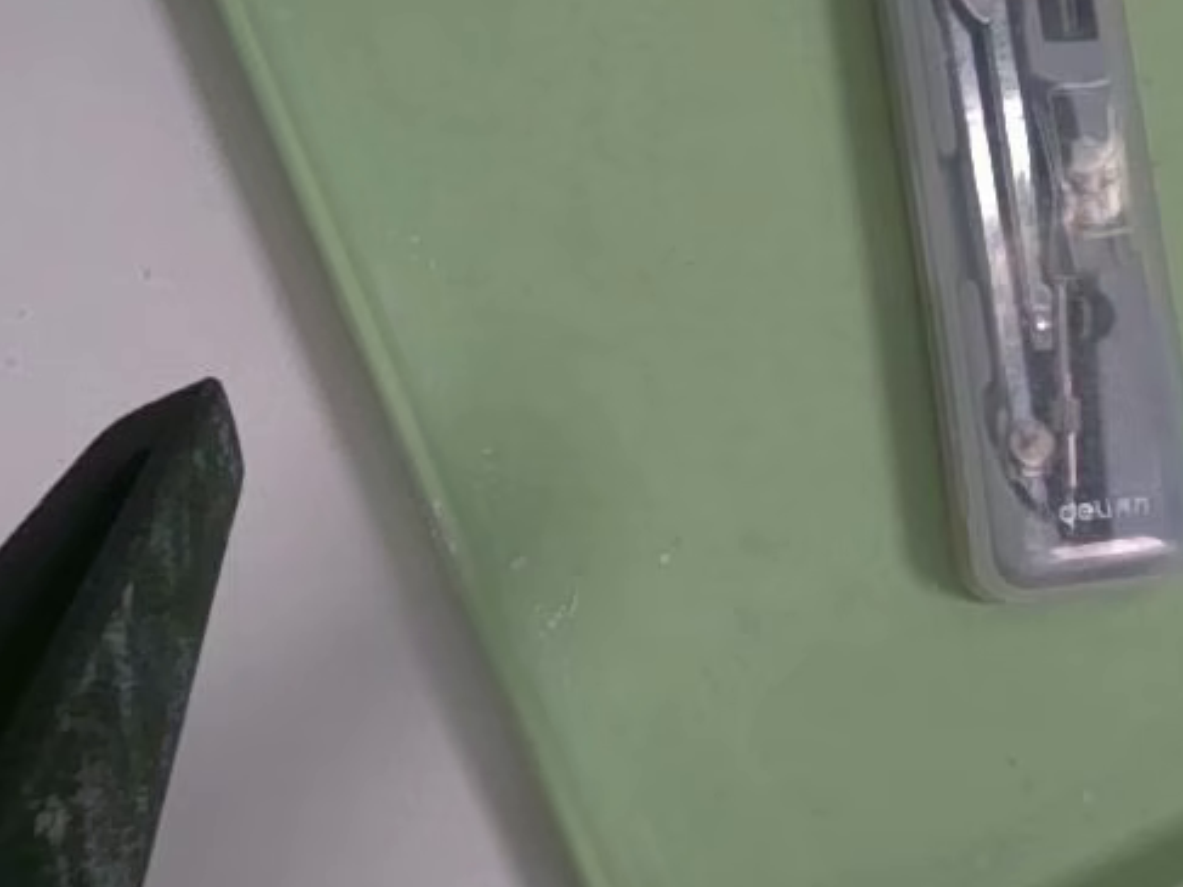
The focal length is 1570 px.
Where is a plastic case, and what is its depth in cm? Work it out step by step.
Position in the image: (1014, 74)
Endpoints: (908, 192), (1146, 158)
Apparent span = sqrt((1146 - 908)^2 + (192 - 158)^2) = 240 px
Actual span ≈ 3.7 cm
Depth = focal length * actual span / apparent span = 1570 * 3.7 / 240 = 24.2 cm
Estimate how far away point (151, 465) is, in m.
0.110
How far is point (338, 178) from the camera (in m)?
0.220
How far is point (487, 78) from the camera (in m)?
0.226
